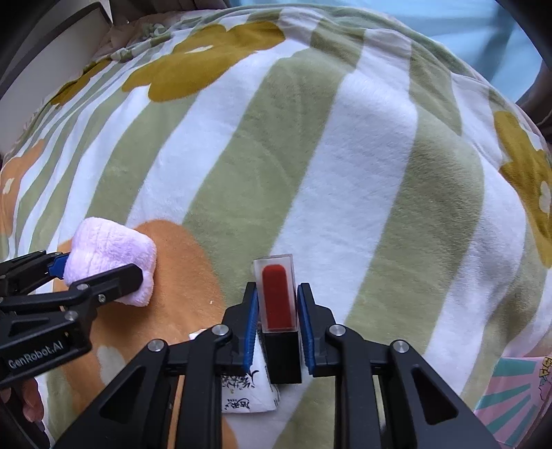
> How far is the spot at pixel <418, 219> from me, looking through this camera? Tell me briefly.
121 mm from the camera.
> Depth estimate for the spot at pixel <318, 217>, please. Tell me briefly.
The camera is 138 mm from the spot at pixel <318, 217>.
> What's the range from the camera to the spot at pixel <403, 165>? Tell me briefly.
Estimated at 124 mm.
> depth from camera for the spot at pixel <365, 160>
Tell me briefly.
I'd say 133 mm.
